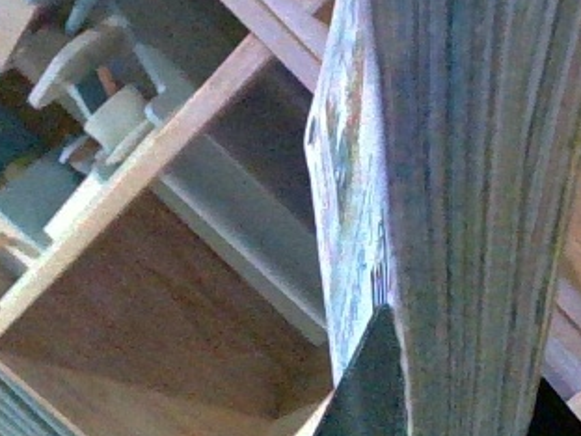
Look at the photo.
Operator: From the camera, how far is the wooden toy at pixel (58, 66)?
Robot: Close to 613 millimeters.
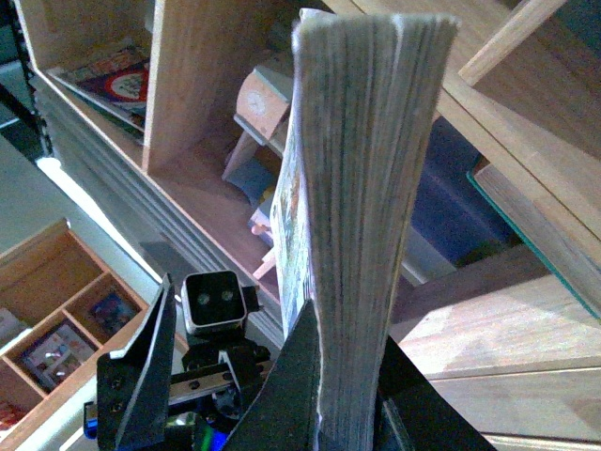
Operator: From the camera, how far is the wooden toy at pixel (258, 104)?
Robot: Close to 589 millimeters.
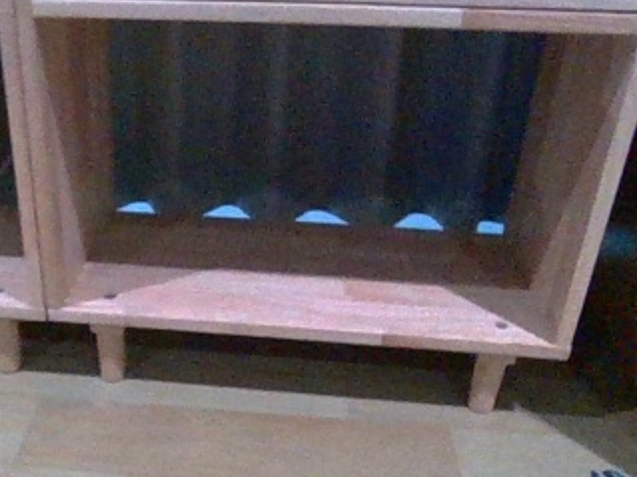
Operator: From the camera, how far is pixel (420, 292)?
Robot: Close to 1044 millimeters.
